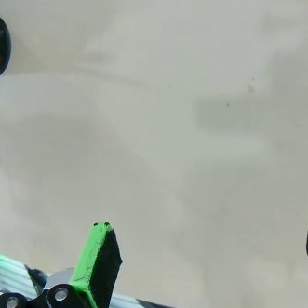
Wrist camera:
Camera distance of the surface at (152, 125) in centimetres? A rough figure will do. Answer: Roughly 33 cm.
Measured from the camera, is the surface at (172, 225) farther than the surface at (256, 6)? (Y/N) Answer: Y.
The surface at (47, 178) is it farther from camera than the surface at (182, 92)? (Y/N) Answer: Y.
